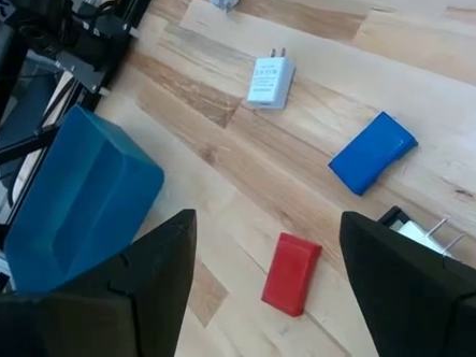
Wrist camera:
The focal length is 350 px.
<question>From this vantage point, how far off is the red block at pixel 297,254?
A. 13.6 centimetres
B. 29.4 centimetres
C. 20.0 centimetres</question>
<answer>B</answer>
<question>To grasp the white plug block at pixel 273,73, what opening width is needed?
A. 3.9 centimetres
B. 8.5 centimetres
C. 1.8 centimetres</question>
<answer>A</answer>
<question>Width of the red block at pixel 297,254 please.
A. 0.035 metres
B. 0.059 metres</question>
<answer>A</answer>
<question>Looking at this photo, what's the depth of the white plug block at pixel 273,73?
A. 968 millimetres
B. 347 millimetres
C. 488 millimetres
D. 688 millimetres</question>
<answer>B</answer>
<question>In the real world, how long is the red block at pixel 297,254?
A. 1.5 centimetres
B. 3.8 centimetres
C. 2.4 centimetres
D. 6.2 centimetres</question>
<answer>D</answer>
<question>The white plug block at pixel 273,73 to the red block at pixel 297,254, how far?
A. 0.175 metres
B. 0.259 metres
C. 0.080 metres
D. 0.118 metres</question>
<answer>A</answer>
